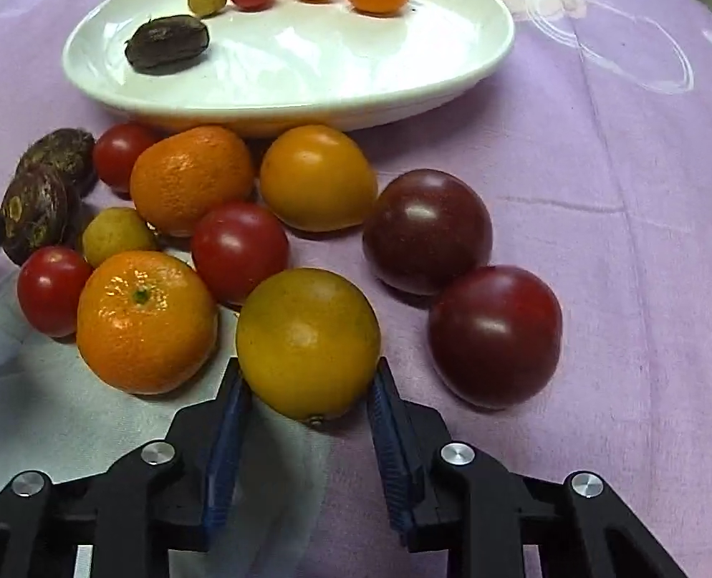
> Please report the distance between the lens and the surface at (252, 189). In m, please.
Around 0.156 m.
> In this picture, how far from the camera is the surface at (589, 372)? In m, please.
Depth: 0.133 m.
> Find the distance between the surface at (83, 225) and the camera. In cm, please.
Looks like 15.6 cm.
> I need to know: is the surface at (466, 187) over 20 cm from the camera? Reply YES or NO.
NO.
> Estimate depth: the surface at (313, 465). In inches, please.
Looks like 4.6 in.
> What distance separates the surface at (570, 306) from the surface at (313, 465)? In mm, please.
Around 103 mm.
